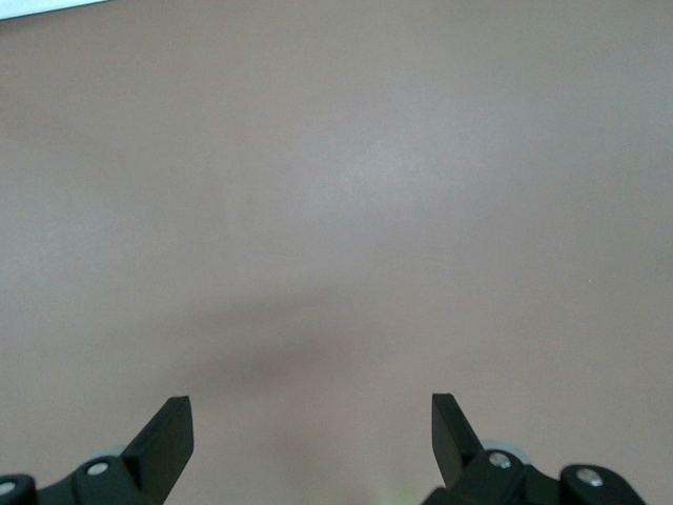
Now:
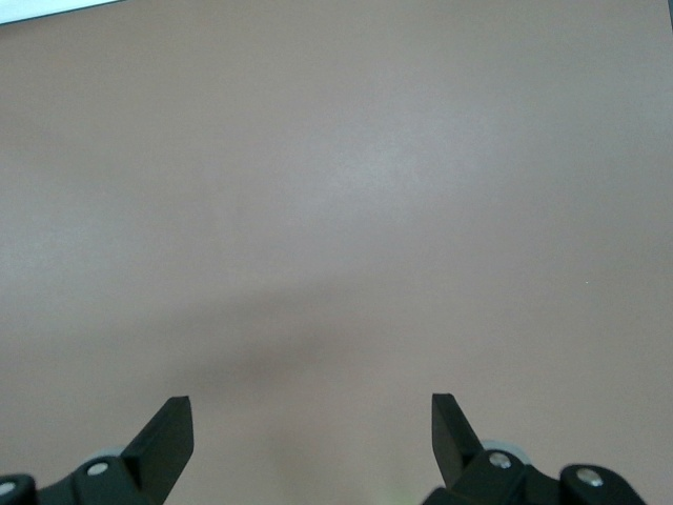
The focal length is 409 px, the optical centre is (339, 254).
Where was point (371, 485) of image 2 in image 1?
[374, 478]
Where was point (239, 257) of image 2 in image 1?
[247, 249]
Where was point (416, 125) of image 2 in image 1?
[425, 123]
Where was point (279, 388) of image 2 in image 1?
[284, 380]
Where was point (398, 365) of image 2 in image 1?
[402, 359]
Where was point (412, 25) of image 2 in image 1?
[422, 25]
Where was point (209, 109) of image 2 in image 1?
[221, 104]
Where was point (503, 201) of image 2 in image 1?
[508, 199]
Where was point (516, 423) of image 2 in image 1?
[518, 419]
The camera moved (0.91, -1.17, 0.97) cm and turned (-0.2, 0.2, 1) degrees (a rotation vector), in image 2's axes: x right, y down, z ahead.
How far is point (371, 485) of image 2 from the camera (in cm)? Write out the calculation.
Same point in image 1: (374, 478)
Lens distortion: small
With the camera's turn undone = (374, 478) rotated by (0.2, -0.2, -1) degrees = (376, 475)
Shift in y = 475 - 485 = -10 px
Pixels from centre = 475 - 254 = 221 px
Depth = (focal length * move down - pixels from centre * move ahead) / shift = (409 * (-1.17) - 221 * 0.97) / (-10) = (-478.53 - 214.37) / (-10) = -692.9 / (-10) = 69.3 cm
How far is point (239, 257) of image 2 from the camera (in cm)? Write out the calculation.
Same point in image 1: (247, 249)
Lens distortion: small
With the camera's turn undone = (247, 249) rotated by (0.2, -0.2, -1) degrees = (245, 249)
Shift in y = 249 - 257 = -8 px, too small to triangulate
Estimated depth ≈ 65.4 cm
